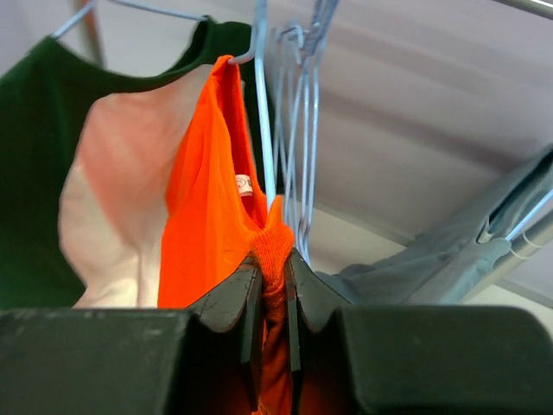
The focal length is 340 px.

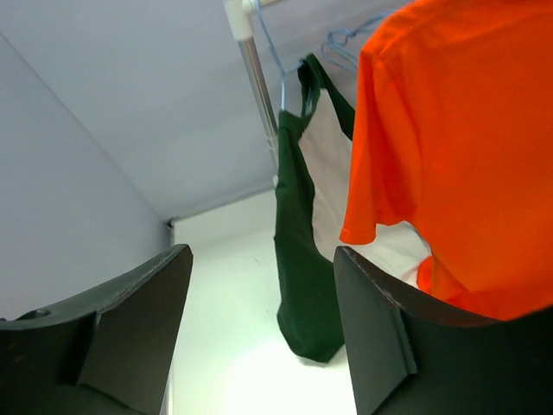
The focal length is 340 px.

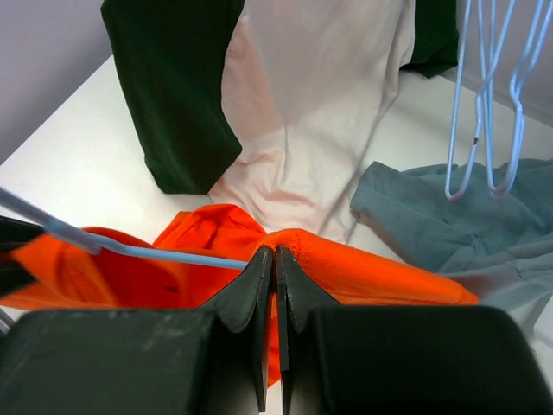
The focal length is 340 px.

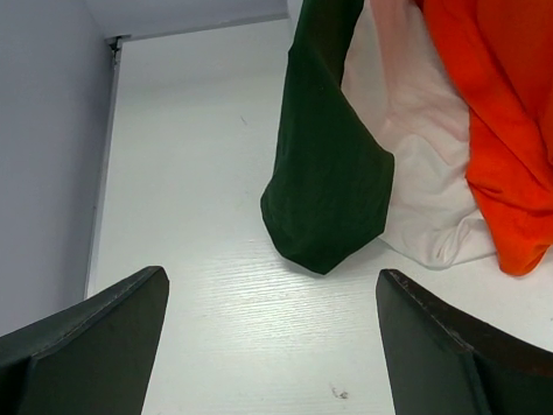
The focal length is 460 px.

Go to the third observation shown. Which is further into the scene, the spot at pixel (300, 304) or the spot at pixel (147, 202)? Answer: the spot at pixel (147, 202)
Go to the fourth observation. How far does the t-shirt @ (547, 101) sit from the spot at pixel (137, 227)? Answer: 49.6 cm
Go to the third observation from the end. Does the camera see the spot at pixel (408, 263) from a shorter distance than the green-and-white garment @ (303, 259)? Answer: no
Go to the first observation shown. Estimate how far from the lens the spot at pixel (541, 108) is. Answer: 42.0 cm
